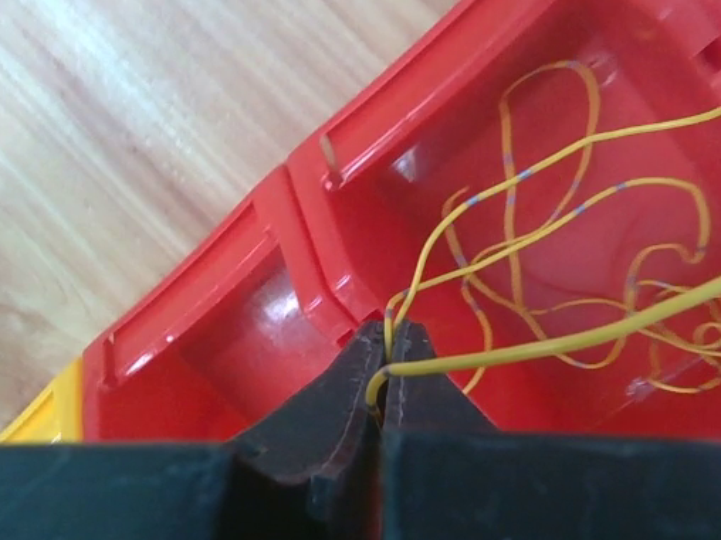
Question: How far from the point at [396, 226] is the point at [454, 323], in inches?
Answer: 1.7 in

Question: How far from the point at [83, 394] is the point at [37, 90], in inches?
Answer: 4.9 in

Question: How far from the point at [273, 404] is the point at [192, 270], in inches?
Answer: 3.3 in

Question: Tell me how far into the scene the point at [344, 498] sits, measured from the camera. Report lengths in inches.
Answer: 2.7 in

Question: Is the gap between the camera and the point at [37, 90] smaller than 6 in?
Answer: no

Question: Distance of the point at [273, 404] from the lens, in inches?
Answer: 11.2 in

